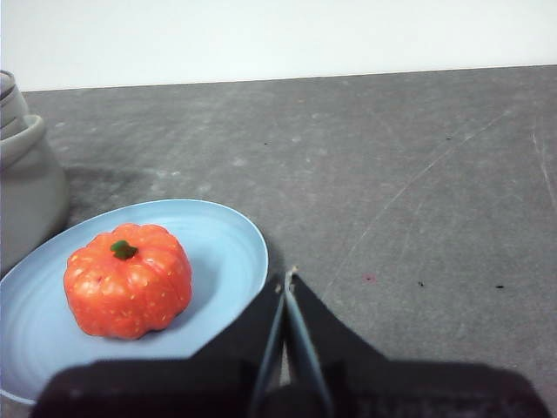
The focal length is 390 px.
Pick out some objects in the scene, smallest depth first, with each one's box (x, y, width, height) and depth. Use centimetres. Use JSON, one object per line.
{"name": "orange toy pumpkin", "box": [64, 224, 127, 115], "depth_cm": 24.0}
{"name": "light blue plate", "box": [0, 199, 268, 205], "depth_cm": 27.3}
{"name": "gray pot", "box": [0, 115, 69, 159], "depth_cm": 31.4}

